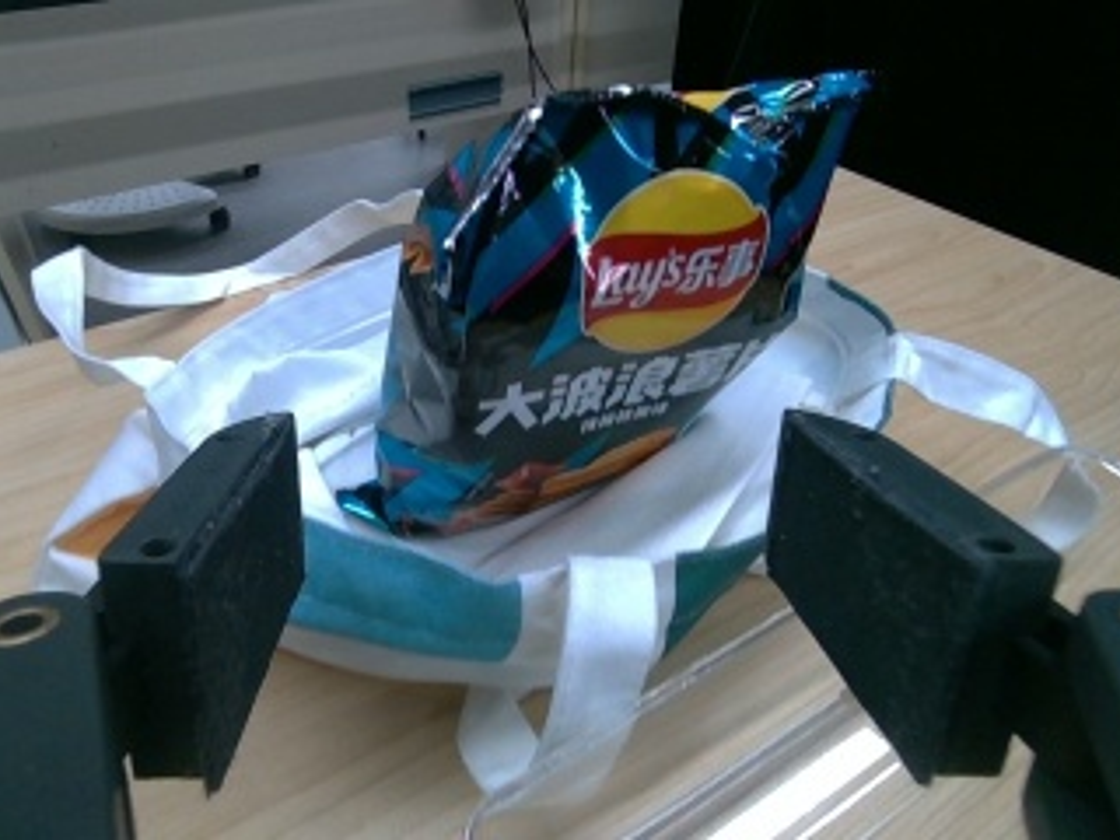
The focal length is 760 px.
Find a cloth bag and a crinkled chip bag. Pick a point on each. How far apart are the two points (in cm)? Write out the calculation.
Cloth bag: pixel (544, 603), depth ≈ 20.2 cm
Crinkled chip bag: pixel (603, 246), depth ≈ 20.4 cm
Gap across the image ≈ 9.7 cm
Depth gap = 20.4 − 20.2 = 0.2 cm
Total distance = √(gap across the image² + depth gap²) = √(9.7² + 0.2²) = 9.7 cm
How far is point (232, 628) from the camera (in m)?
0.08
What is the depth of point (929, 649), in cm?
7.2
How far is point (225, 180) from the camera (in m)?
2.07
